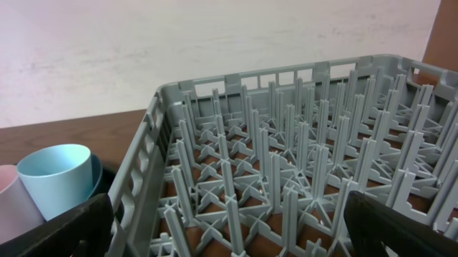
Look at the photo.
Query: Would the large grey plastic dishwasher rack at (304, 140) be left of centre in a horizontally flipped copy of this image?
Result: yes
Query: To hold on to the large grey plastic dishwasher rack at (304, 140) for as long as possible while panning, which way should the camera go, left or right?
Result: right
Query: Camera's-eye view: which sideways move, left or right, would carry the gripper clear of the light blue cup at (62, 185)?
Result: right
